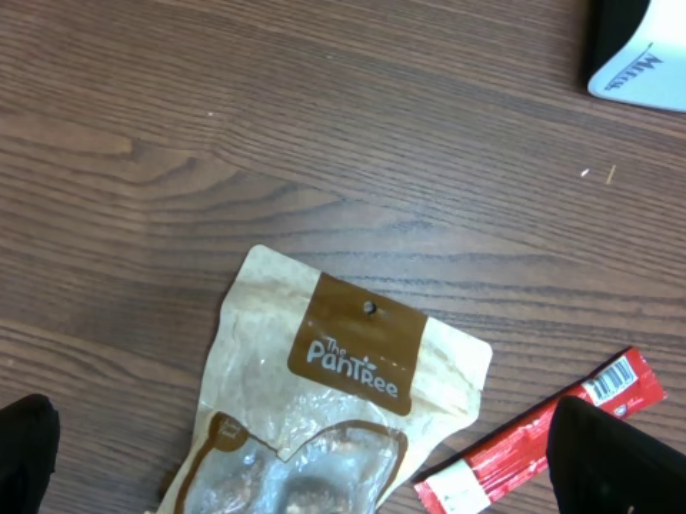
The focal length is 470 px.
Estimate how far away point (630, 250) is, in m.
0.29
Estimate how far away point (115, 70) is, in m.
0.29
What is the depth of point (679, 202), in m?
0.29
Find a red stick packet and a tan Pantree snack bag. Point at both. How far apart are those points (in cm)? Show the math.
Red stick packet: at (500, 463), depth ≈ 26.6 cm
Tan Pantree snack bag: at (345, 377), depth ≈ 24.7 cm
Difference in the image plane ≈ 10.8 cm
Depth difference = 26.6 − 24.7 = 1.9 cm
Distance = √(difference in the image plane² + depth difference²) = √(10.8² + 1.9²) = 11.0 cm
